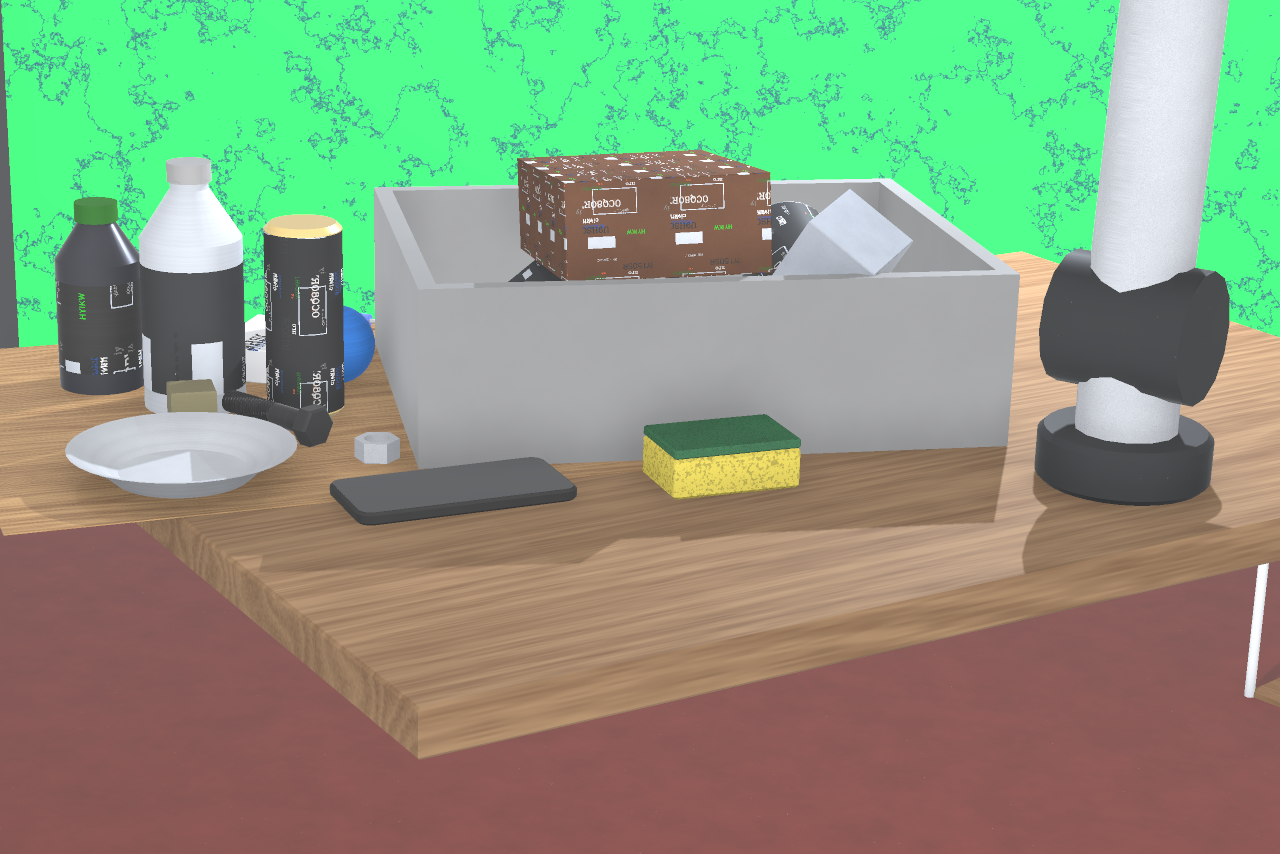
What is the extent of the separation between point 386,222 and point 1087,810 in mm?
1367

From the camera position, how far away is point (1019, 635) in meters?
3.30

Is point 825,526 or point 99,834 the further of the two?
point 99,834

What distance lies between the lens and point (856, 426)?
1672 millimetres

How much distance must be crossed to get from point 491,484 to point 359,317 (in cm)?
26.1

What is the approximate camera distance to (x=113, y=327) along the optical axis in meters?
1.74

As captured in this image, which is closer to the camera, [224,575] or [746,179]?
[224,575]

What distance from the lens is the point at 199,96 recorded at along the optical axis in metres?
4.03

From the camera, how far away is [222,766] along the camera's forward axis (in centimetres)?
286.4

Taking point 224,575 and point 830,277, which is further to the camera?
point 830,277

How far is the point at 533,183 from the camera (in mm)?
1766

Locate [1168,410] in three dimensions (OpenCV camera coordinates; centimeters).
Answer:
(33.7, -1.1, 159.9)

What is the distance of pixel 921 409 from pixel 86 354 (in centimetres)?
58.0

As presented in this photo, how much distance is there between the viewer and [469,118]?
4016 millimetres

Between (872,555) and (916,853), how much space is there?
1.28m

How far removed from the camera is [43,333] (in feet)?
13.66

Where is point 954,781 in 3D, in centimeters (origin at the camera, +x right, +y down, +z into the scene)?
(36.1, 40.7, 287.5)
